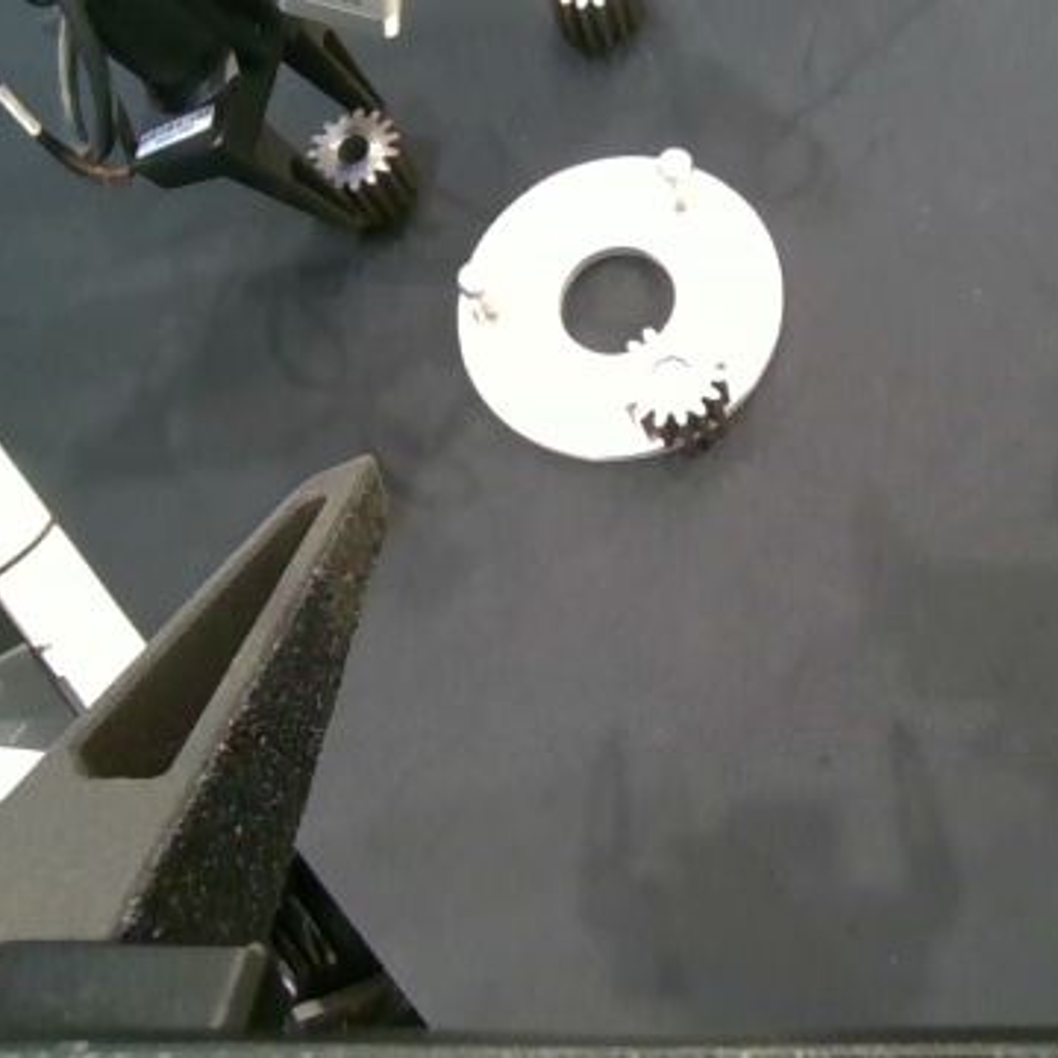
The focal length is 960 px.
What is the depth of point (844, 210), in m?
0.401
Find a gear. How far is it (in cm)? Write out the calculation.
Pixel: (354, 157)
Edges: (339, 191), (395, 144)
Size in the image = sqrt((395 - 339)**2 + (191 - 144)**2) = 73 px
Physical size ~ 3.1 cm
Depth = focal length * physical size / size in the image = 960 * 3.1 / 73 = 40.8 cm
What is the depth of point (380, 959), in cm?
35.3
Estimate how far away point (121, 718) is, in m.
0.082
